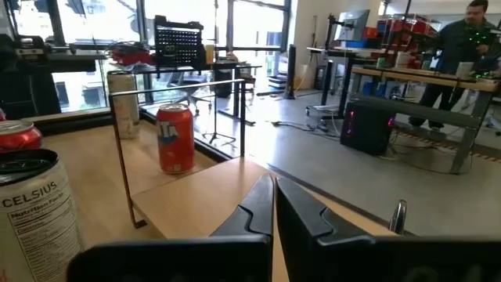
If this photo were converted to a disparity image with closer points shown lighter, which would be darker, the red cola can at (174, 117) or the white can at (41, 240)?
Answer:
the red cola can
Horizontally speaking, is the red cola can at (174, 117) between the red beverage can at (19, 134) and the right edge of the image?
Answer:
yes
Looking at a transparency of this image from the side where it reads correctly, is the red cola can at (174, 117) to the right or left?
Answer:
left
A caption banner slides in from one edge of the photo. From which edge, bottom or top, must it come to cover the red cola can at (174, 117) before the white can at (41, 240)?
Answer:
top
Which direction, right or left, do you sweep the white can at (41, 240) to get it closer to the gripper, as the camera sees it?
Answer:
right
